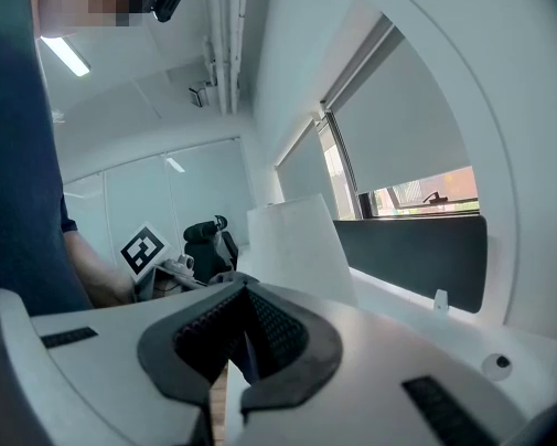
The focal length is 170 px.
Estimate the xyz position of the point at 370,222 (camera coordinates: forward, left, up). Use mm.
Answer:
(626, -356, -3)

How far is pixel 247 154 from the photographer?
92.54 inches

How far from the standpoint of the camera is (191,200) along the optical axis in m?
2.183

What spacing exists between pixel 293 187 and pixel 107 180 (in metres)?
2.951

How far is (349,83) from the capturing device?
0.726 m

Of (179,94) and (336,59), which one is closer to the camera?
(336,59)

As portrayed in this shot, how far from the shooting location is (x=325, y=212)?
0.719 ft

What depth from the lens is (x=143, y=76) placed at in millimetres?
1524

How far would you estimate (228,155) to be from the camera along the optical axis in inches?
90.39

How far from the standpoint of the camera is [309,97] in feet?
3.012

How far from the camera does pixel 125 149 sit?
183.9 centimetres

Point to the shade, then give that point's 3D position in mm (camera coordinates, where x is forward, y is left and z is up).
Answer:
(302, 244), at (196, -28, -25)

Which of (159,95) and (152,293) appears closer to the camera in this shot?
(152,293)

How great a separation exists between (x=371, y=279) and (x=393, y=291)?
12.2 centimetres

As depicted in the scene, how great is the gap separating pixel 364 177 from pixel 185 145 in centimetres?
242.4

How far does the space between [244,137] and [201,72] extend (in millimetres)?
1407

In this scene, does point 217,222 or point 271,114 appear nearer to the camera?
point 271,114

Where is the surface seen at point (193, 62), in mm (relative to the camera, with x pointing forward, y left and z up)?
(1647, 1213, 2451)
